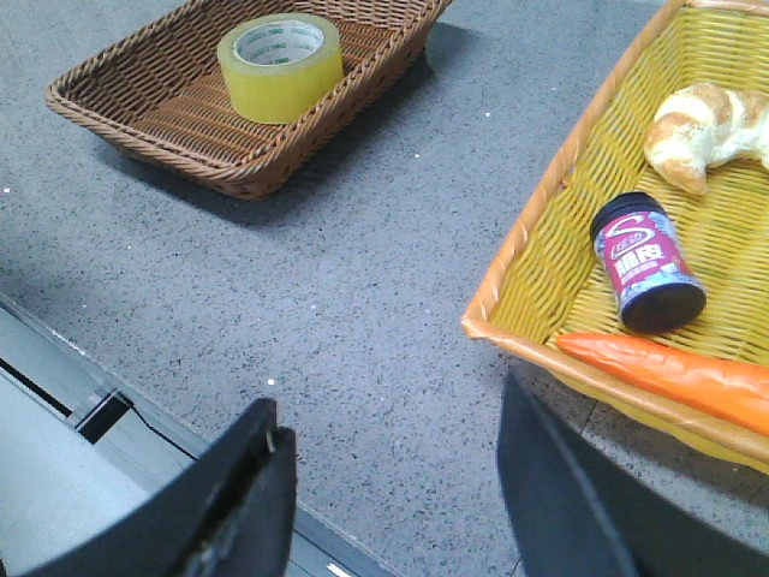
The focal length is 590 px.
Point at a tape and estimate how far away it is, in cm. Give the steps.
Position in the image: (268, 60)
Endpoints: (226, 84), (341, 51)
Size in the image = sqrt((341 - 226)^2 + (84 - 51)^2) = 120 px
Physical size ≈ 10.5 cm
Distance from the camera = focal length * physical size / size in the image = 590 * 10.5 / 120 = 51.6 cm
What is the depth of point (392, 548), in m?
0.305
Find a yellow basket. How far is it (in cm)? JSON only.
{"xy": [546, 289], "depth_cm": 36.3}
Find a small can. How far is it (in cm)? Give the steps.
Position in the image: (661, 295)
Endpoints: (611, 201), (675, 328)
Size in the image = sqrt((675 - 611)^2 + (328 - 201)^2) = 142 px
Physical size ≈ 8.7 cm
Distance from the camera = focal length * physical size / size in the image = 590 * 8.7 / 142 = 36.1 cm
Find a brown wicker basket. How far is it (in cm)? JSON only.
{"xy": [150, 95], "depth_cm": 57.7}
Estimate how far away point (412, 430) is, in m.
0.347
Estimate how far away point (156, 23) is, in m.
0.576
